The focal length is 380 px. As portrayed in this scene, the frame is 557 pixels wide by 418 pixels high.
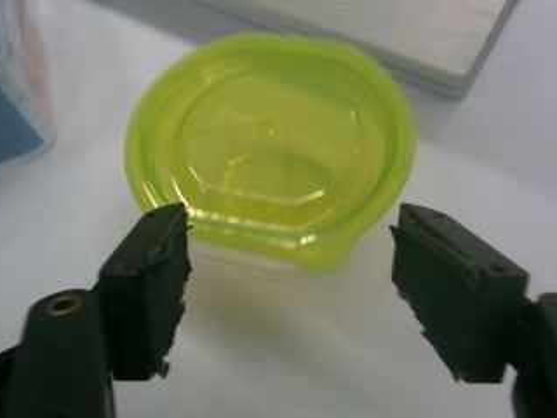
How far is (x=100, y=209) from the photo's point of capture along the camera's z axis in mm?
194

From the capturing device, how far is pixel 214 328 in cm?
16.3

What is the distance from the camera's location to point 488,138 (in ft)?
0.699

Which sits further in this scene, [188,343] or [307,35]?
[307,35]

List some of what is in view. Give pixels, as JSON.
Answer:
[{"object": "green container", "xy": [274, 148]}]

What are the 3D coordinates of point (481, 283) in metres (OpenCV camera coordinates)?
(0.037, 0.013, 0.070)

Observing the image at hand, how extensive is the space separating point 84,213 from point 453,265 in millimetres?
180

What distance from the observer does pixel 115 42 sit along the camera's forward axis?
0.868ft

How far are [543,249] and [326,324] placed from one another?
0.351 feet

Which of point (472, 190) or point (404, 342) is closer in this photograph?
point (404, 342)

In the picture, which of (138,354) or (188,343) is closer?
(138,354)

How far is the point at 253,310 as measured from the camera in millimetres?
167

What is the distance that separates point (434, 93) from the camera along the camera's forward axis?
231 mm

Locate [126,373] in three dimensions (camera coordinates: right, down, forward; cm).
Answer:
(-2.9, 3.2, 7.0)

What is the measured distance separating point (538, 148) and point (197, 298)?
0.637ft

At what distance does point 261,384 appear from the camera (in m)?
0.152

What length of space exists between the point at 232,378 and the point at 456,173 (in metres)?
0.150

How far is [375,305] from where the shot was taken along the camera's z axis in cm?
16.8
